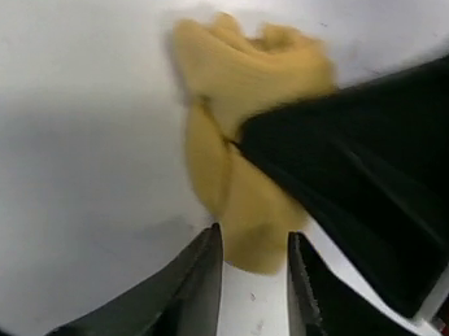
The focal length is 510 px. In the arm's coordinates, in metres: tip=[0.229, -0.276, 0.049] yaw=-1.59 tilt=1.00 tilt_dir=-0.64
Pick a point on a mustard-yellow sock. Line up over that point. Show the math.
Mustard-yellow sock: at (240, 77)
Where the gripper would land: (182, 220)
Error right in the image ≈ -0.001 m
Error up in the image ≈ 0.047 m
Image right, in the arm's axes = (cos(yaw), sin(yaw)) = (cos(-1.59), sin(-1.59)) = (-0.019, -1.000)
Image up, in the arm's axes = (-sin(yaw), cos(yaw)) = (1.000, -0.019)
Move = error right · image right + error up · image up = -0.001 · (-0.019, -1.000) + 0.047 · (1.000, -0.019) = (0.047, 0.000) m
Target = tip + move = (0.229, -0.276) + (0.047, 0.000) = (0.276, -0.276) m
Distance to move = √(0.047² + 0.000²) = 0.047 m
Lined up already (within 0.02 m)? 0.047 ≥ 0.02, so no
